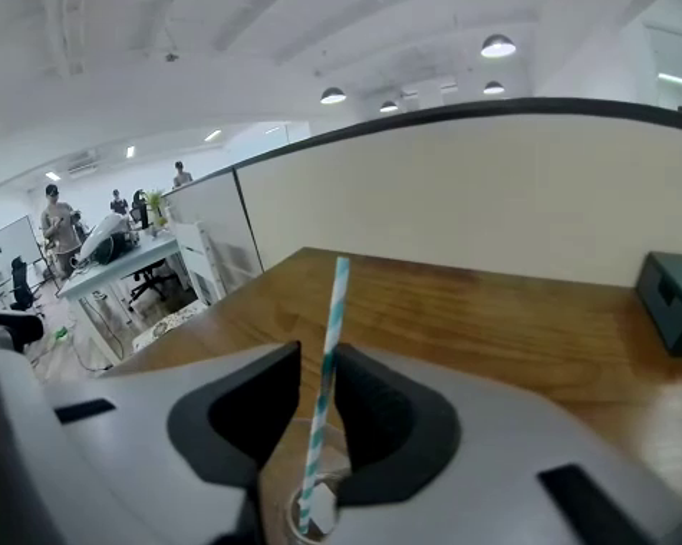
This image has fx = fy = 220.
* **the surface at column 223, row 301 distance from lens:** 0.407m
* **distance from camera to the surface at column 451, row 231:** 0.366m
* **depth of the surface at column 150, row 112:** 2.031m
* **camera-to-surface at column 290, row 321 distance:** 0.339m
